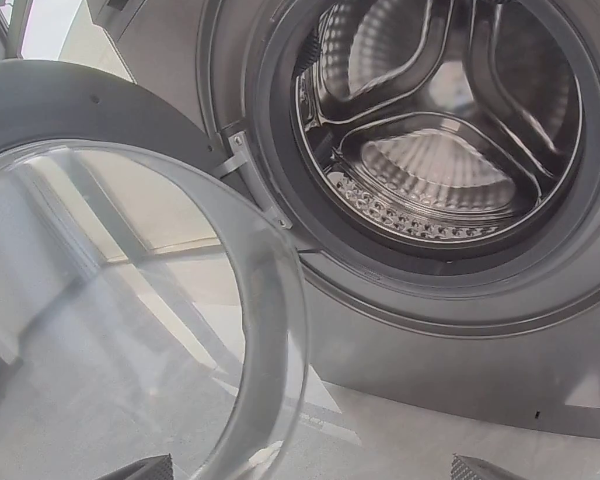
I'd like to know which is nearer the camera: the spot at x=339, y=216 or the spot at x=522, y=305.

spot at x=522, y=305

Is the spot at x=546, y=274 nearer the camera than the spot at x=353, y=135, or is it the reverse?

spot at x=546, y=274

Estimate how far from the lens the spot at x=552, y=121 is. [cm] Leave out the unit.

36.6

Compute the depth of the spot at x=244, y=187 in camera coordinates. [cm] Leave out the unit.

35.7

